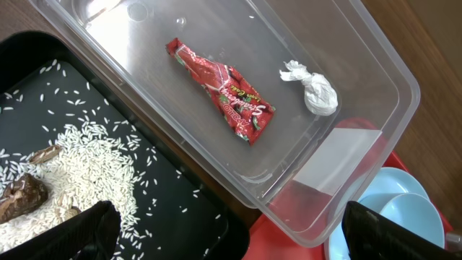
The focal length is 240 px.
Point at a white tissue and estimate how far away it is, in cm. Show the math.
Position in the image: (321, 102)
Endpoints: (289, 62), (333, 112)
Span in pixels = √((333 - 289)² + (112 - 62)²) = 67 px
Physical span ≈ 7.9 cm
Depth = focal length · physical span / span in pixels = 240 · 7.9 / 67 = 28.3 cm
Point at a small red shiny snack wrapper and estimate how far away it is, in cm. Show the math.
Position in the image: (247, 111)
Endpoints: (173, 40), (263, 129)
Span in pixels = √((263 - 173)² + (129 - 40)²) = 127 px
Physical span ≈ 13.4 cm
Depth = focal length · physical span / span in pixels = 240 · 13.4 / 127 = 25.3 cm
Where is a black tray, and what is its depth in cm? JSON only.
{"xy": [190, 232], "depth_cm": 24.8}
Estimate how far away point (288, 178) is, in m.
0.273
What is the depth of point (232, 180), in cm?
16.9
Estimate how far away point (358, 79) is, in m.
0.257
